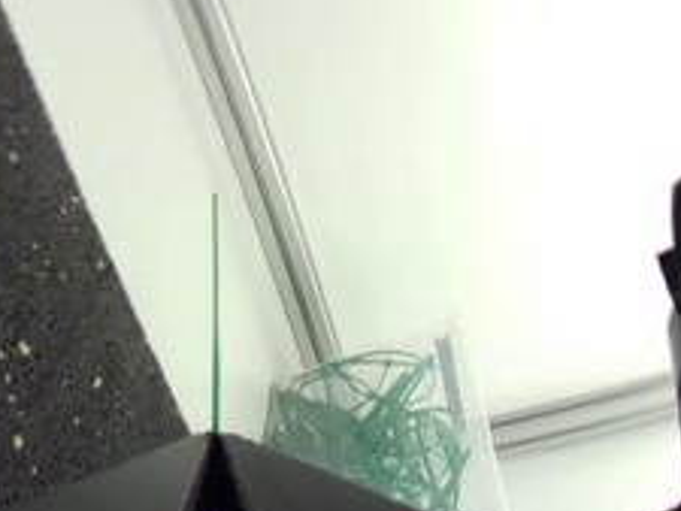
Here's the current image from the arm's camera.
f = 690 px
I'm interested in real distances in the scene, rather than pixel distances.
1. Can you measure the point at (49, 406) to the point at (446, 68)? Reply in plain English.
The segment joining the point at (49, 406) and the point at (446, 68) has a length of 0.535 m.
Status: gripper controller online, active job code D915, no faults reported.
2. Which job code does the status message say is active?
D915
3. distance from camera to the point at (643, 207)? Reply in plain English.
The estimated depth of the point at (643, 207) from the camera is 0.724 m.
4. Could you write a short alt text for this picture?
A thin green strip stands upright near a clear container full of tangled green strips, with a white surface behind.
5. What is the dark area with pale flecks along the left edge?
A dark speckled surface
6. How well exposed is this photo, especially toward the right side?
It is overexposed, with the right side washed out to nearly pure white.
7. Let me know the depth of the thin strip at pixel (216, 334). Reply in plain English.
From the lens, the thin strip at pixel (216, 334) is about 0.485 m away.
